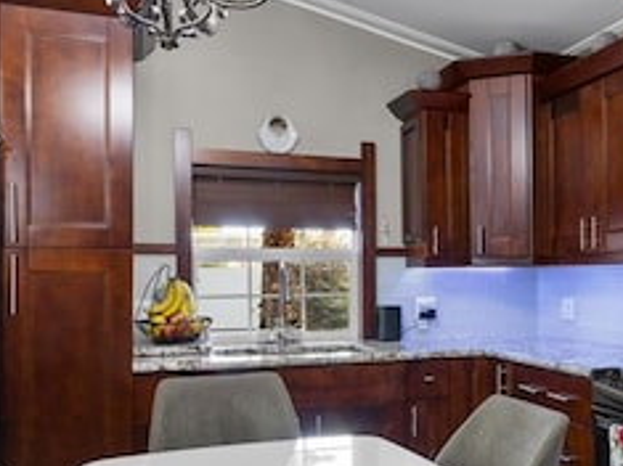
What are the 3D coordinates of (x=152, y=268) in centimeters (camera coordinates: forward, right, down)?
(417, -79, 20)

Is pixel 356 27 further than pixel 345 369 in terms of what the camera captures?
Yes

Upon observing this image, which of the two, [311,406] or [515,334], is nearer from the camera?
[311,406]

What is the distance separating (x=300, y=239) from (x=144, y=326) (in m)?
0.97

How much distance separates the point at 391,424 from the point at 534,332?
1.23 m

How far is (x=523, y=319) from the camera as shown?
14.7ft

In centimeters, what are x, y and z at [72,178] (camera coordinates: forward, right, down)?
(335, -93, -21)

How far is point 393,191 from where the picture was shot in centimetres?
448

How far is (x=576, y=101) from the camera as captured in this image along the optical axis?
3.65 meters

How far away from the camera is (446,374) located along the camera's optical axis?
3.81 metres

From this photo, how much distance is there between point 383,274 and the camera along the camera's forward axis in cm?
442

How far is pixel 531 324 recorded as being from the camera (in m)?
4.47

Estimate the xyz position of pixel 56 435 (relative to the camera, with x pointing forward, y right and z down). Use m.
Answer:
(3.23, -0.98, 0.82)

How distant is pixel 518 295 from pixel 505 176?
866 millimetres

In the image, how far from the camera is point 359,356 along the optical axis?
3754mm

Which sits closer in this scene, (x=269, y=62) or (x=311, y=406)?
(x=311, y=406)

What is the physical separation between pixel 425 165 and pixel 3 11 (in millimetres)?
2055

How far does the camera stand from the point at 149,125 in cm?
423

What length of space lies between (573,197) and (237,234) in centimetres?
182

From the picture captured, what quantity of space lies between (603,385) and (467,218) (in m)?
1.61

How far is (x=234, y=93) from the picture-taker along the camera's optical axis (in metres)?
4.34
